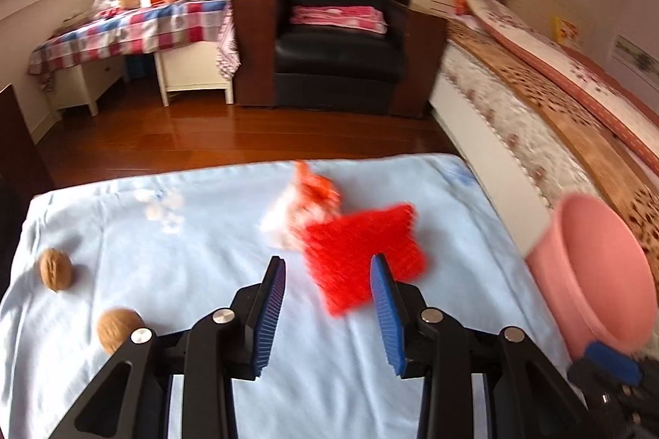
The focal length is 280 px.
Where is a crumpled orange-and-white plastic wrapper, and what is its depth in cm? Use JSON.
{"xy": [304, 205], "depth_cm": 20.0}
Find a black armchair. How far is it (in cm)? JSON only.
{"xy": [340, 35], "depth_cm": 110.2}
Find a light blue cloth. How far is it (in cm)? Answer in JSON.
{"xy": [216, 237], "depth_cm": 21.7}
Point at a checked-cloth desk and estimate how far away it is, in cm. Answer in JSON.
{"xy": [143, 25], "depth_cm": 88.4}
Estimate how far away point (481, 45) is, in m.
0.930
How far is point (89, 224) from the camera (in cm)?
19.4
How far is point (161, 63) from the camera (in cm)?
109.4
